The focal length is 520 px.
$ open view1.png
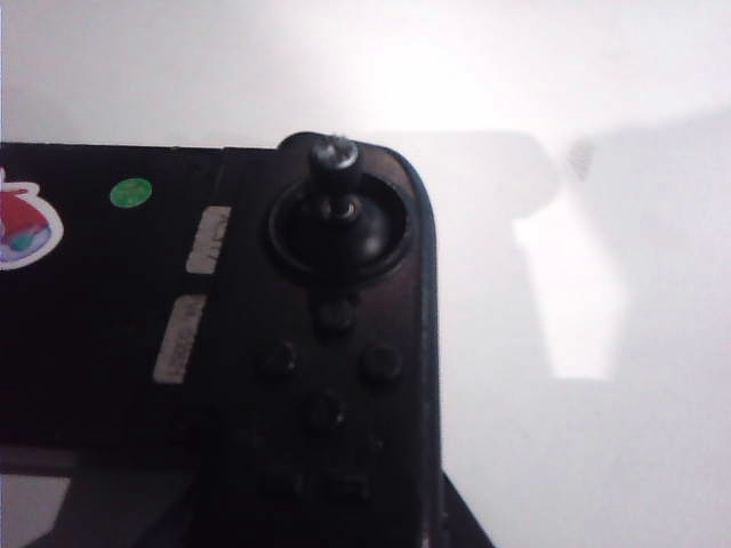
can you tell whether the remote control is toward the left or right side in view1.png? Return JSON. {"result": "left"}
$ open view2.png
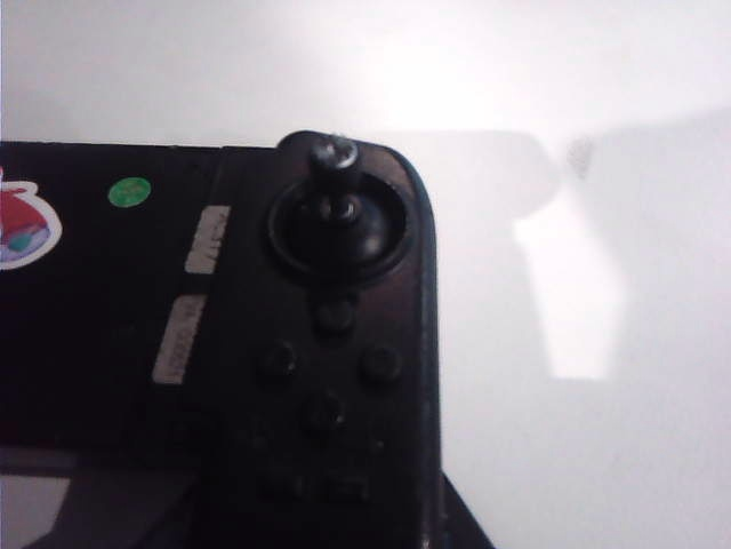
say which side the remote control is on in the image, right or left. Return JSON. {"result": "left"}
